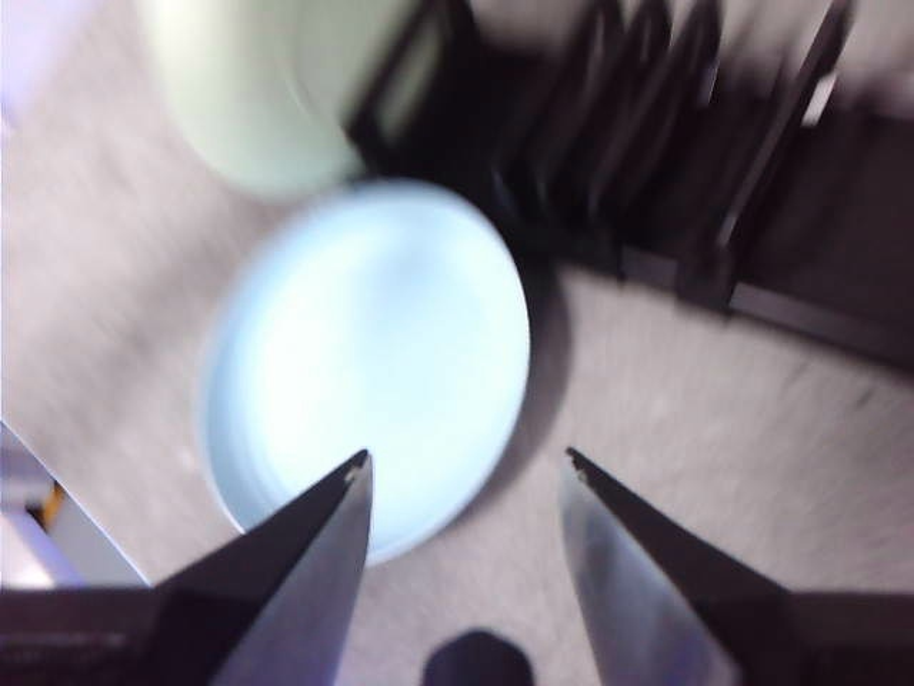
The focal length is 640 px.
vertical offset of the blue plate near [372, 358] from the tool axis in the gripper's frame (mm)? down: 65 mm
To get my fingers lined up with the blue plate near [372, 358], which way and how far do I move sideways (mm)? left: 53 mm
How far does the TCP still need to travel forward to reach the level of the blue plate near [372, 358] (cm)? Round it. around 21 cm
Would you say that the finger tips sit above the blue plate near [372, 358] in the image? no
